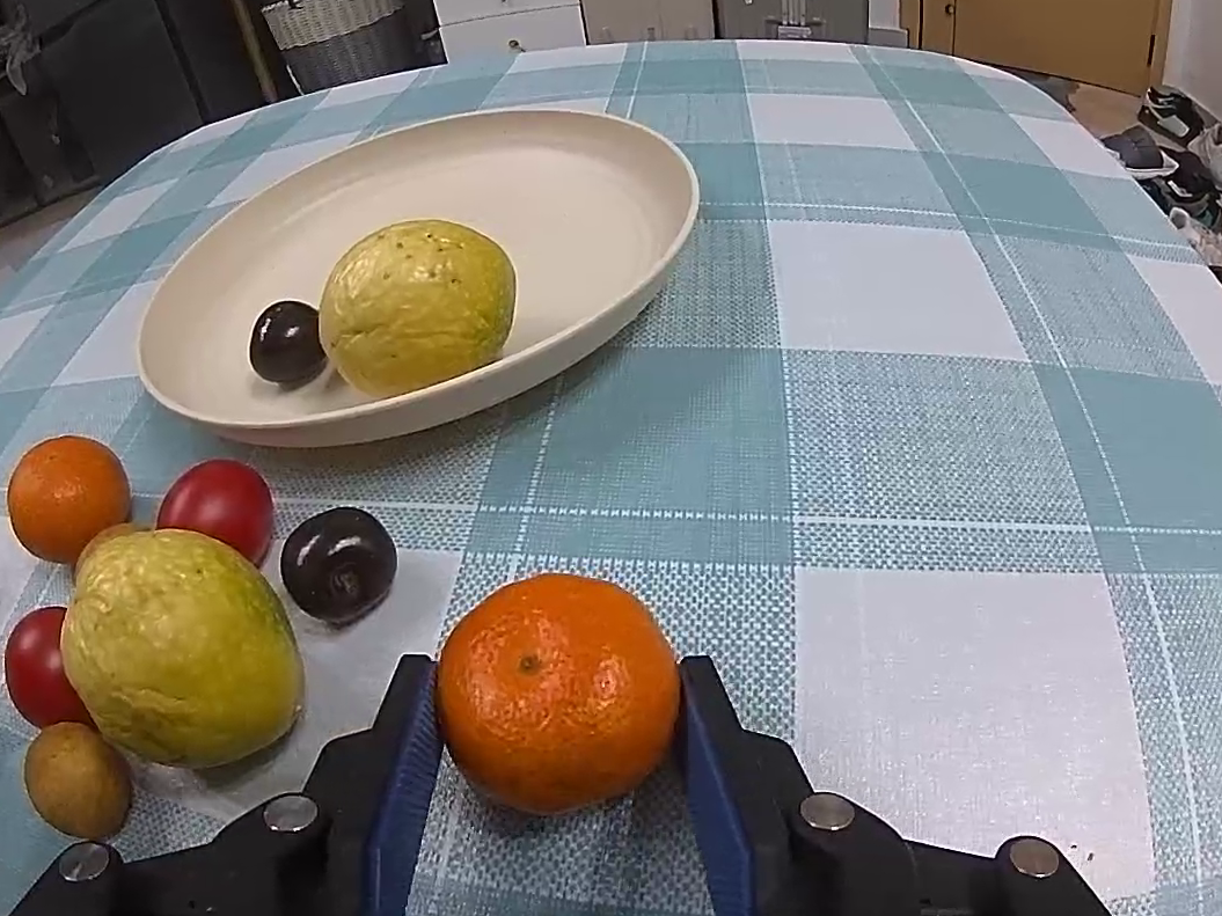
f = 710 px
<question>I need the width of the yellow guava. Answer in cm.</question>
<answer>5.2</answer>
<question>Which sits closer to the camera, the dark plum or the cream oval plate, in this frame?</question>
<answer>dark plum</answer>
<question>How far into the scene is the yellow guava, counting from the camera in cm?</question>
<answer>16.0</answer>
